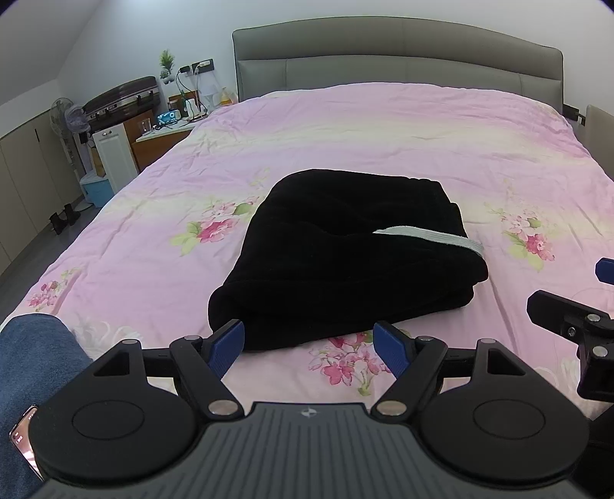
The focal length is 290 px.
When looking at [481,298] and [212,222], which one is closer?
[481,298]

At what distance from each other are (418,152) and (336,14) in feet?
4.263

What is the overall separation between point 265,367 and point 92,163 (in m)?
2.984

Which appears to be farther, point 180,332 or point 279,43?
point 279,43

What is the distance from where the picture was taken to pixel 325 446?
0.049m

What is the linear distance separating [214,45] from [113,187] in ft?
4.486

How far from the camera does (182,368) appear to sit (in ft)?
0.244

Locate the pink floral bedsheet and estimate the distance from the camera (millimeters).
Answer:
(422, 146), 666 millimeters

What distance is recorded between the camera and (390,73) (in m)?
1.158

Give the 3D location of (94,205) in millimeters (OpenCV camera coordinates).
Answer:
(-2184, -515, 2220)

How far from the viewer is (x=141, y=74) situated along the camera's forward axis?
5.391 feet

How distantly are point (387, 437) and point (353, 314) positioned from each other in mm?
261

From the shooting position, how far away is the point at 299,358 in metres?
0.300

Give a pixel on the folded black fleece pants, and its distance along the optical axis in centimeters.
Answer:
[345, 261], 32.5 centimeters

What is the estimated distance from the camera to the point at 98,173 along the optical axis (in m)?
1.900

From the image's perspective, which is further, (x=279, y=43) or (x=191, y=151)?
(x=279, y=43)

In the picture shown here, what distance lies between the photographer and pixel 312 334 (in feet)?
1.020

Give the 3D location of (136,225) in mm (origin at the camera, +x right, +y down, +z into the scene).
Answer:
(-383, -68, 537)

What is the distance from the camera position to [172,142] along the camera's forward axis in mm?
1513
